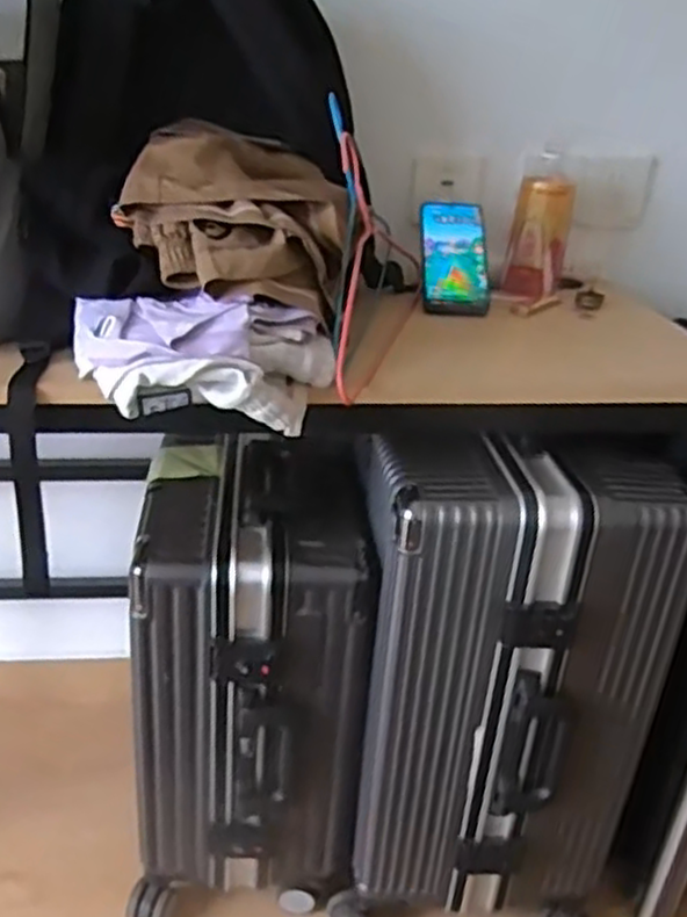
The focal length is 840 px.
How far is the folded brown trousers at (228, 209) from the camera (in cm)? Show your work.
Edge pixels: (112, 206), (343, 256)
True size ≈ 22.4 cm
Apparent size = √((343 − 112)² + (256 − 206)²) = 236 px
Distance from the camera = focal length × true size / apparent size = 840 × 22.4 / 236 = 79.7 cm
